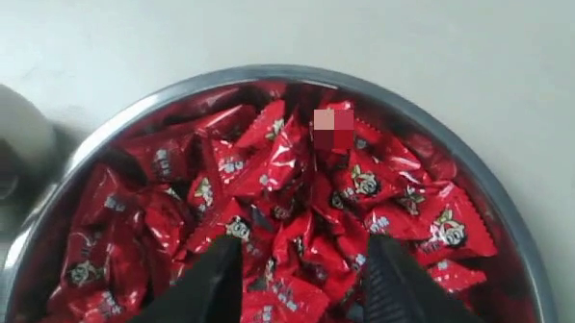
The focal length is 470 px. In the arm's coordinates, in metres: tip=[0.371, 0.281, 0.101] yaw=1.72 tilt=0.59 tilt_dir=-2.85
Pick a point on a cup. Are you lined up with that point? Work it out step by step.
Cup: pixel (17, 136)
Where the gripper would land: (320, 261)
Offset right in the picture ~ -0.134 m
Offset up in the picture ~ 0.052 m
Picture right, in the arm's axes = (cos(yaw), sin(yaw)) = (cos(1.72), sin(1.72)) = (-0.149, 0.989)
Picture up, in the arm's axes = (-sin(yaw), cos(yaw)) = (-0.989, -0.149)
Move = offset right * picture right + offset up * picture up = -0.134 * (-0.149, 0.989) + 0.052 * (-0.989, -0.149) = (-0.031, -0.140) m
New position = tip + move = (0.371, 0.281) + (-0.031, -0.140) = (0.340, 0.141) m
Length of the move = sqrt((-0.031)**2 + (-0.140)**2) = 0.143 m
Lined up (within 0.02 m)? 0.143 >= 0.02, so no
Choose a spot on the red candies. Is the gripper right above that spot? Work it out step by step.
Red candies: pixel (280, 162)
Where the gripper would land: (320, 261)
Offset right in the picture ~ -0.018 m
Offset up in the picture ~ 0.042 m
Picture right, in the arm's axes = (cos(yaw), sin(yaw)) = (cos(1.72), sin(1.72)) = (-0.149, 0.989)
Picture up, in the arm's axes = (-sin(yaw), cos(yaw)) = (-0.989, -0.149)
Move = offset right * picture right + offset up * picture up = -0.018 * (-0.149, 0.989) + 0.042 * (-0.989, -0.149) = (-0.039, -0.024) m
New position = tip + move = (0.371, 0.281) + (-0.039, -0.024) = (0.332, 0.257) m
Length of the move = sqrt((-0.039)**2 + (-0.024)**2) = 0.046 m
Lined up (within 0.02 m)? 0.046 >= 0.02, so no
